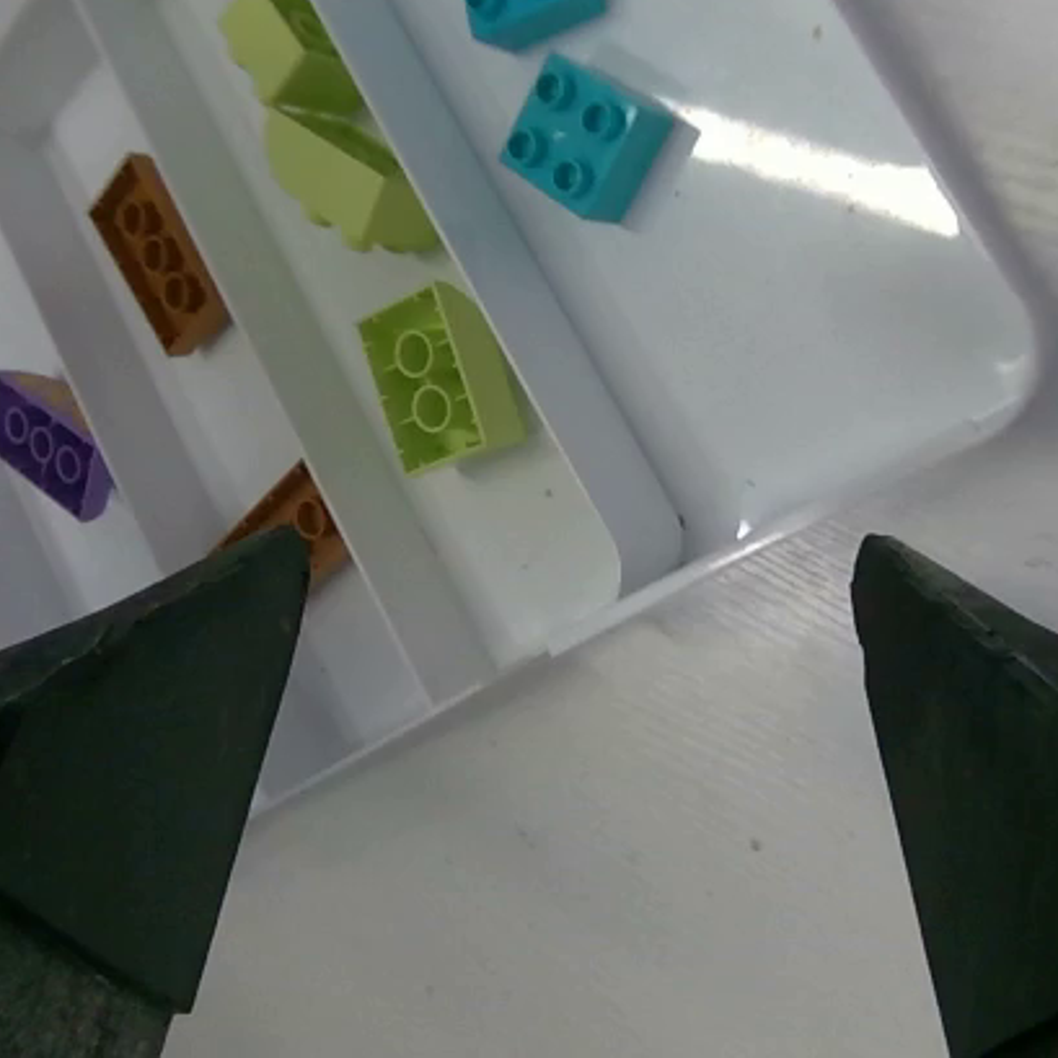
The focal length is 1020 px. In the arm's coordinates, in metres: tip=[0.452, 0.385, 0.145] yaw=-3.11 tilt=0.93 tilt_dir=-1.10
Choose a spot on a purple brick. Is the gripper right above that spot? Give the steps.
Purple brick: at (34, 422)
Where the gripper would land: (829, 481)
Error right in the image: about -0.284 m
Error up in the image: about 0.008 m
Image right, in the arm's axes = (cos(yaw), sin(yaw)) = (cos(-3.11), sin(-3.11)) = (-1.000, -0.032)
Image up, in the arm's axes = (-sin(yaw), cos(yaw)) = (0.032, -1.000)
Move = error right * image right + error up * image up = -0.284 * (-1.000, -0.032) + 0.008 * (0.032, -1.000) = (0.284, 0.001) m
Goal = tip + move = (0.452, 0.385) + (0.284, 0.001) = (0.736, 0.386) m
Distance to move = sqrt(0.284^2 + 0.001^2) = 0.284 m
Lined up (within 0.02 m)? 0.284 >= 0.02, so no
